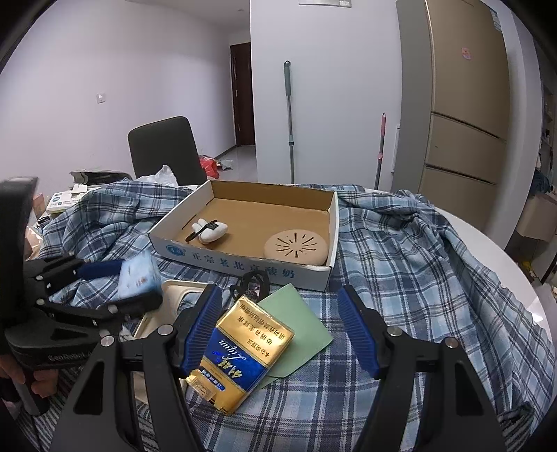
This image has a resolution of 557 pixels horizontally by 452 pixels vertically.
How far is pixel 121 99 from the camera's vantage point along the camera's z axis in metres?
1.264

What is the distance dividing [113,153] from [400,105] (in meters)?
2.249

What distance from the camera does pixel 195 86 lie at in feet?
7.641

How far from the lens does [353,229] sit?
0.324m

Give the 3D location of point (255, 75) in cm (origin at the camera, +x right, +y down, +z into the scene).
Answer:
(-14.5, -100.4, 109.3)

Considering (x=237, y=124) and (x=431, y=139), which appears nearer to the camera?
(x=431, y=139)

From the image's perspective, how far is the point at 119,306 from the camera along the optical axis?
0.367 feet

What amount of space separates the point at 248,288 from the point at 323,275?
0.256ft

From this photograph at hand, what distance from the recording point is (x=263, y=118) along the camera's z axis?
1254 mm

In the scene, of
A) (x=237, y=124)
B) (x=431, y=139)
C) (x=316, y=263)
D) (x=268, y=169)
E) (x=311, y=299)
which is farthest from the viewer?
(x=237, y=124)

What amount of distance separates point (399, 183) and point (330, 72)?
810 mm

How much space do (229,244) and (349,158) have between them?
1232 mm

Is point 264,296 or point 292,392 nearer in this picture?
point 292,392

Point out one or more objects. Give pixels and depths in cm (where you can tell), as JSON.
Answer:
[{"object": "blue plaid cloth", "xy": [417, 264], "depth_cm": 24.1}, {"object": "open cardboard box", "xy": [243, 257], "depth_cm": 22.4}, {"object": "green card", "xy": [296, 327]}, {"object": "dark chair", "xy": [163, 149], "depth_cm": 93.3}]

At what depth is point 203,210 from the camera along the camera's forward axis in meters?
0.379

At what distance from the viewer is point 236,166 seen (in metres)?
3.015

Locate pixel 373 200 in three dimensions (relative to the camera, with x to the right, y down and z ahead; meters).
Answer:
(0.165, -0.055, 0.341)

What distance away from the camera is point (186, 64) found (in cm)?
197.8
